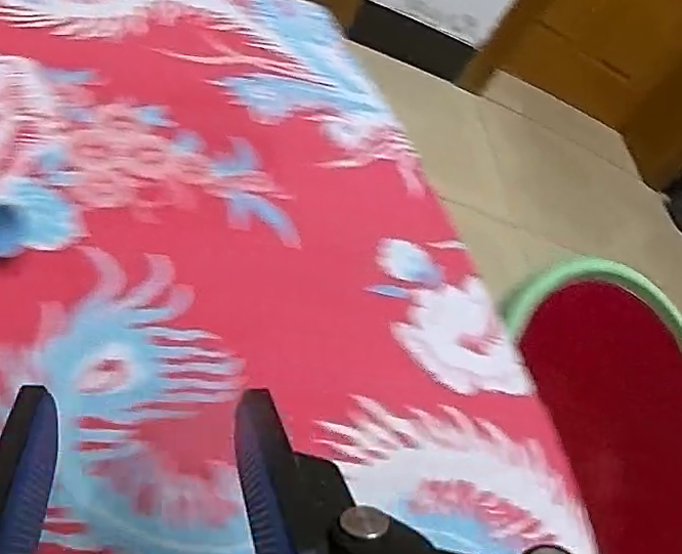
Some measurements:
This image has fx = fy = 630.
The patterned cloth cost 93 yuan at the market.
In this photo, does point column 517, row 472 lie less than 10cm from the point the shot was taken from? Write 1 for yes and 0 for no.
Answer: 0
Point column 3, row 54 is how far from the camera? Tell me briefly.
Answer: Estimated at 23.1cm.
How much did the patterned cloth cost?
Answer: 93 yuan
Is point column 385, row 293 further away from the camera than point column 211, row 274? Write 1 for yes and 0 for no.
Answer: 1
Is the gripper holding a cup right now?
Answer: No, it's empty.
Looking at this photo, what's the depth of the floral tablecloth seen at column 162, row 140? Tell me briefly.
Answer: 24.6cm.
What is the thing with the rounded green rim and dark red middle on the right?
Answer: It looks like a chair or stool with a green frame and a dark red seat, though only part of it is in view.
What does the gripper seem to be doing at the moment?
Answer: It seems to be moving open and empty above the patterned cloth, with no clear task under way yet.
